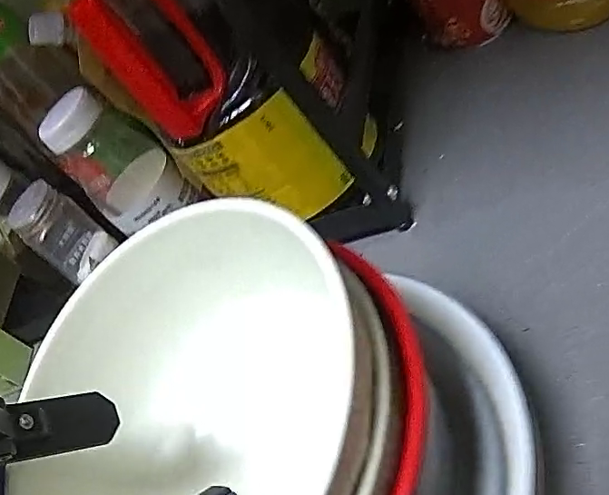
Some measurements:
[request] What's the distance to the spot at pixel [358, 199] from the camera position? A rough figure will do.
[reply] 37 cm
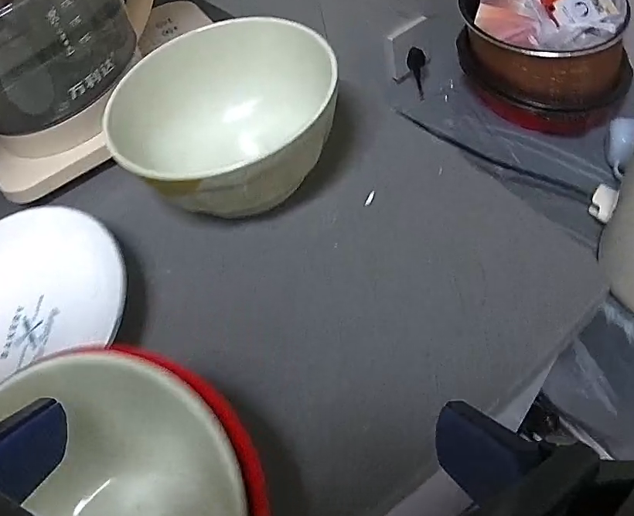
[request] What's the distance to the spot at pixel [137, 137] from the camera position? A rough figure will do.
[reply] 37 cm
